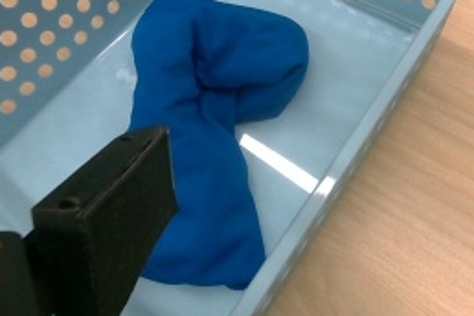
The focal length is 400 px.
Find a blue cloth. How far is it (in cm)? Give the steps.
Position in the image: (221, 54)
Endpoints: (168, 281), (230, 5)
Span in the image = √((230 - 168)² + (281 - 5)²) = 283 px
Actual span ≈ 14.0 cm
Distance = focal length · actual span / span in the image = 400 · 14.0 / 283 = 19.8 cm
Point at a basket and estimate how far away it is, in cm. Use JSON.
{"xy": [21, 74], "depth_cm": 23.4}
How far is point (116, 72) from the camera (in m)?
0.266
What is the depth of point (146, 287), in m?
0.202
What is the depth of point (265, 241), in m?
0.207
